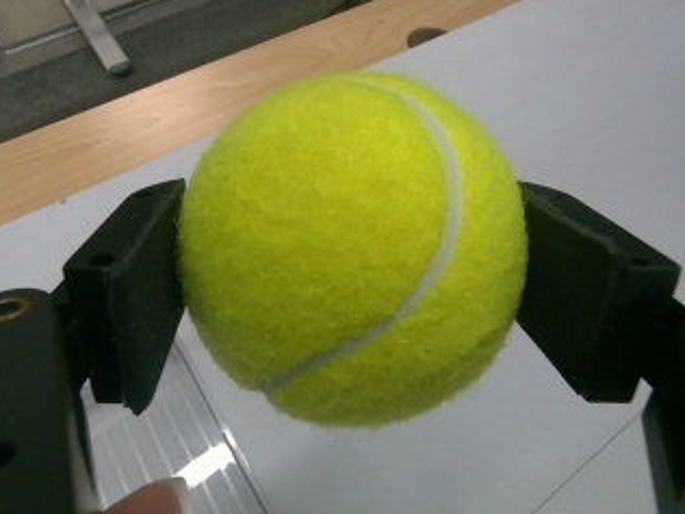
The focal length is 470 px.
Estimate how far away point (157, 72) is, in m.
1.420
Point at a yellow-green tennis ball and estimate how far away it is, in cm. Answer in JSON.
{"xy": [354, 248], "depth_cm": 7.7}
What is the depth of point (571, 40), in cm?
41.6
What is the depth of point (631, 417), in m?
0.239
